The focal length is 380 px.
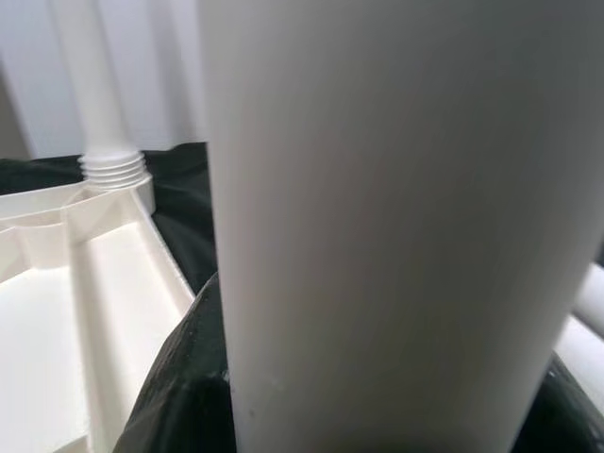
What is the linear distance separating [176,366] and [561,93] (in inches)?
2.56

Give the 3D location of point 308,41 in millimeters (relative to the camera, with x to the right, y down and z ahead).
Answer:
(1, -22, 46)

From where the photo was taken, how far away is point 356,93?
4.7 cm

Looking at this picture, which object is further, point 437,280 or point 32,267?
point 32,267

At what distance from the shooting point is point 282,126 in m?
0.051

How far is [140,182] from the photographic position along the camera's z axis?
0.405 meters

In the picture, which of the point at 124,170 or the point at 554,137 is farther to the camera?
the point at 124,170

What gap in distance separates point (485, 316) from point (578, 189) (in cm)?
2.1

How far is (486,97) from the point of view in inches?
1.75

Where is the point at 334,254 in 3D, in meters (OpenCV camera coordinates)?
(0.005, 0.005, 0.054)

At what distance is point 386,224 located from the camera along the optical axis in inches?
1.99

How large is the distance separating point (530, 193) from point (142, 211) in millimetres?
378

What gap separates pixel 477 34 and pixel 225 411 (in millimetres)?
63

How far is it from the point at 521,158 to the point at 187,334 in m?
0.057

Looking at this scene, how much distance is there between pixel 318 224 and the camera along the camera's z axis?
53 millimetres

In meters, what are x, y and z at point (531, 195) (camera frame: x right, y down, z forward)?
(0.029, -0.003, 0.049)

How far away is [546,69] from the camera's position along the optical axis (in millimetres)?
43

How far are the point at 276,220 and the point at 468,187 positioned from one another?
0.026 meters

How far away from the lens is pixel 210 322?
6.7cm

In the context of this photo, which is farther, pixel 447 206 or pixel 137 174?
pixel 137 174

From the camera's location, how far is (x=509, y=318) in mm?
56
